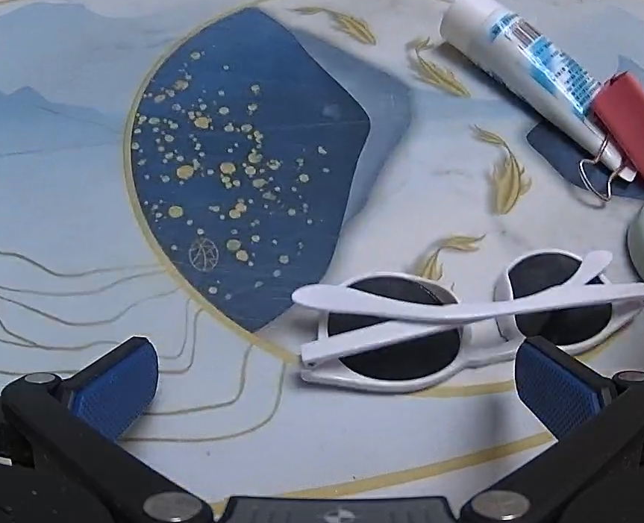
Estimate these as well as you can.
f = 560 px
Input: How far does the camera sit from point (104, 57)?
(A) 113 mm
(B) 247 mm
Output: B
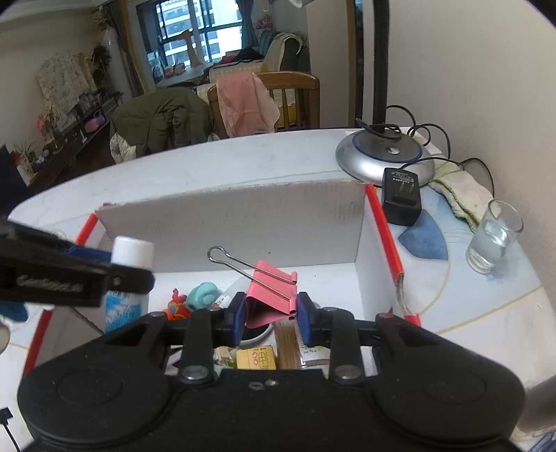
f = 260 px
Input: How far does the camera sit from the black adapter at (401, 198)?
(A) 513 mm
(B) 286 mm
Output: B
